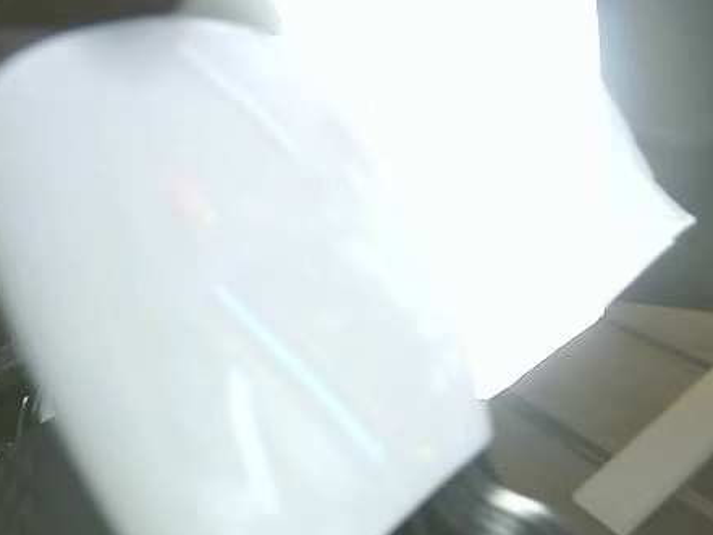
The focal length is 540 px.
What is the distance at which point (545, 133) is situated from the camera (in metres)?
0.573

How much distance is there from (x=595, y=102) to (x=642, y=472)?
5.161 feet

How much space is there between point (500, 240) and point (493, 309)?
3.41 inches

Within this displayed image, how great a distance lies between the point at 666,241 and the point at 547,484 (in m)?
1.362

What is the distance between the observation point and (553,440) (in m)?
1.922

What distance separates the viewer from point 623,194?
664 mm

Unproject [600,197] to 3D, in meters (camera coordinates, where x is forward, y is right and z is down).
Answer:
(0.649, 0.283, -0.079)

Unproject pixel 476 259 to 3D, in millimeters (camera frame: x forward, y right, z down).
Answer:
(595, 128, -7)

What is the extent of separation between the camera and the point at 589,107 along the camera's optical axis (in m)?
0.588

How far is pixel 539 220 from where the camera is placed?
2.029 ft

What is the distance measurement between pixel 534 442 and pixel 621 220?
1.474m

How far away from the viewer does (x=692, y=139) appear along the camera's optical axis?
641 millimetres

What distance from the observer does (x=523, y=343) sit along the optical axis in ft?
2.248

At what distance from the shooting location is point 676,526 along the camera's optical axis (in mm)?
1655

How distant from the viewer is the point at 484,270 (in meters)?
0.608

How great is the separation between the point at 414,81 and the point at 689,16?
11.60 inches

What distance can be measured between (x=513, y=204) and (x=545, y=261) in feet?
0.330

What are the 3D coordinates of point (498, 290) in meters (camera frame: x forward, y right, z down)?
(0.631, 0.163, 0.028)
